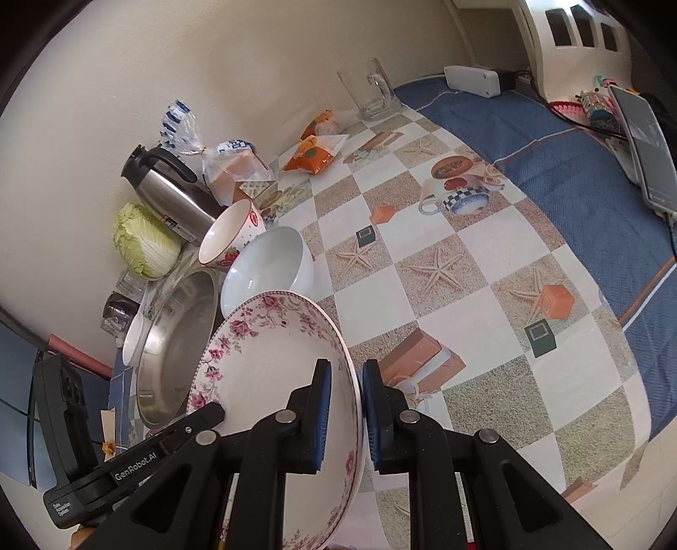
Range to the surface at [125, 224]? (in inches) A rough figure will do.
About 16 in from the camera.
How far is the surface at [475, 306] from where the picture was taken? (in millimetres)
Looks like 178 mm.
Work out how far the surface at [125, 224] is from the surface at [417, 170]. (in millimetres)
Roughly 596 mm in a straight line.
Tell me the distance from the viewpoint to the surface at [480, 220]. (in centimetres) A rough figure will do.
That's 20 cm.
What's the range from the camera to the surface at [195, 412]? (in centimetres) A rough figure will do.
About 16 cm from the camera.
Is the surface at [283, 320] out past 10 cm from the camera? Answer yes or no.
yes
